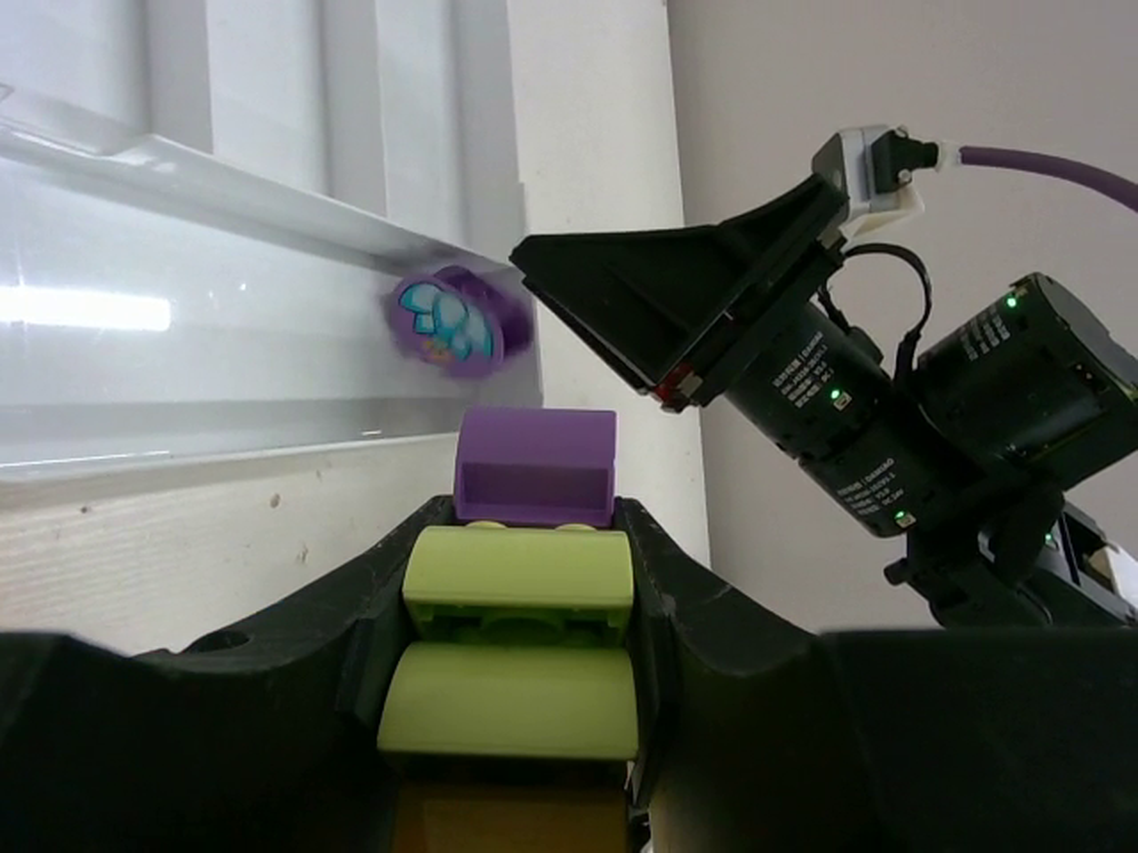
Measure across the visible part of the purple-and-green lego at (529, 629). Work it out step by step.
Real size ≈ 3.0 cm
Edge pixels: (416, 629), (625, 629)
Size in pixels = 625 − 416 = 209 px
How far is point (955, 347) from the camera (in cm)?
26.0
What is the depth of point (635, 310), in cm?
27.1
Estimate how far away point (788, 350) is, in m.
0.277
